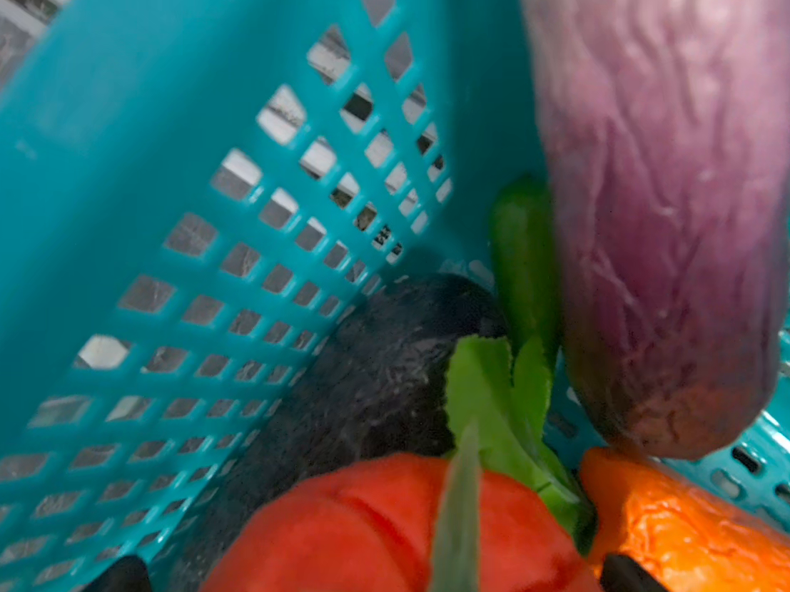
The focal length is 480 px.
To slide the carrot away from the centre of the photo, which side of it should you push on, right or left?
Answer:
left
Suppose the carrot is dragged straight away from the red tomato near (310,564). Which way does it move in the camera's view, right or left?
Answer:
right
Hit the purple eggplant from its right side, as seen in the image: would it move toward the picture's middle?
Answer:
yes
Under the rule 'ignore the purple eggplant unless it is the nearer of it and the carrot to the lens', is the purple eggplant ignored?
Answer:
no
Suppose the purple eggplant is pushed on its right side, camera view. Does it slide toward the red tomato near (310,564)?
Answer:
yes
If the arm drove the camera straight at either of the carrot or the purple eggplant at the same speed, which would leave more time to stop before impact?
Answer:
the carrot
